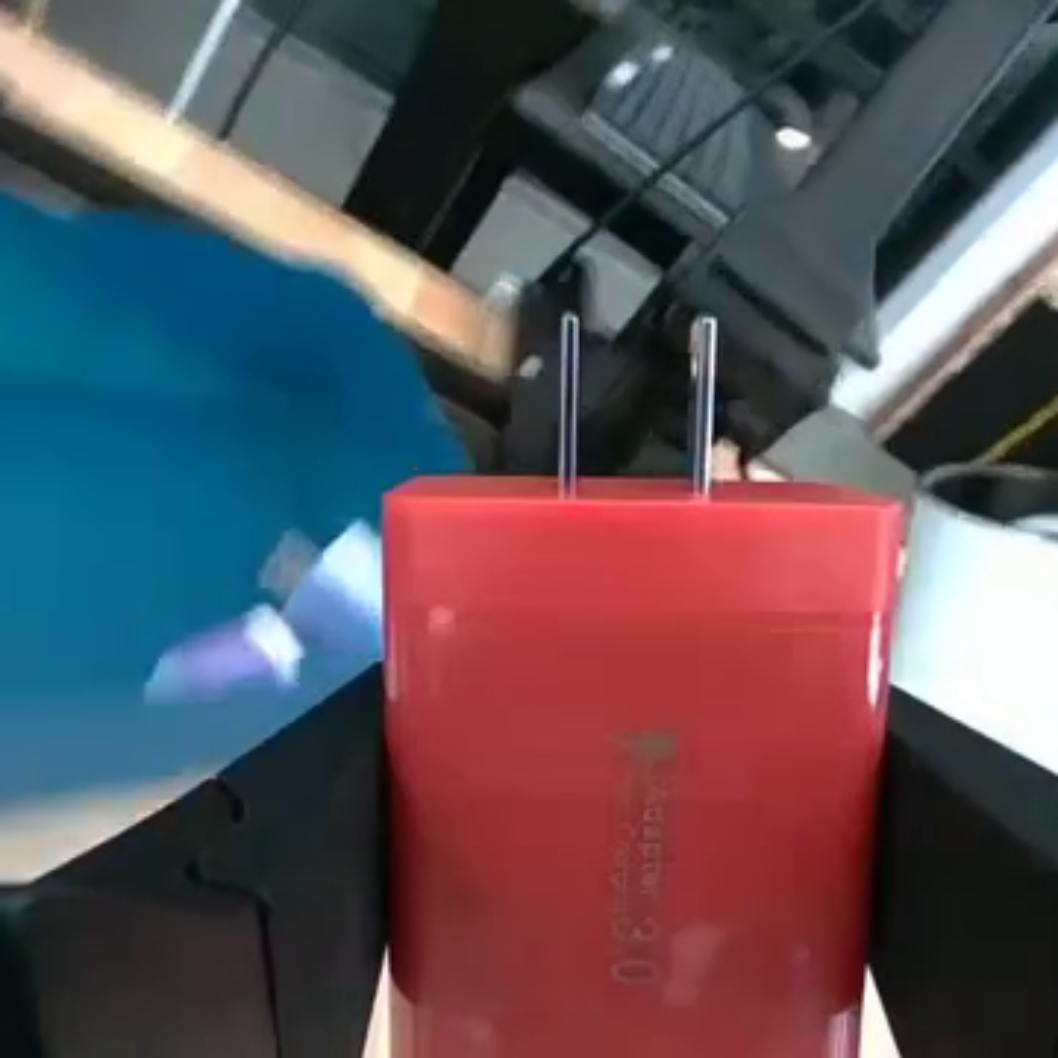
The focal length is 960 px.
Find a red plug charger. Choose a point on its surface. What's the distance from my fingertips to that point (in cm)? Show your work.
Where the fingertips would meet: at (608, 705), depth ≈ 11.0 cm
Red plug charger: at (639, 621), depth ≈ 8.8 cm
Forward = object depth − fingertip depth = 8.8 − 11.0 = -2.2 cm
Right of the fingertips ≈ 0.1 cm
Down from the fingertips ≈ -1.1 cm
Total distance = √(forward² + right² + down²) = √((-2.2)² + 0.1² + (-1.1)²) = 2.5 cm
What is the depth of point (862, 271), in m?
0.411
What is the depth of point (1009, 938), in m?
0.068
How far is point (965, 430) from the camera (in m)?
3.408
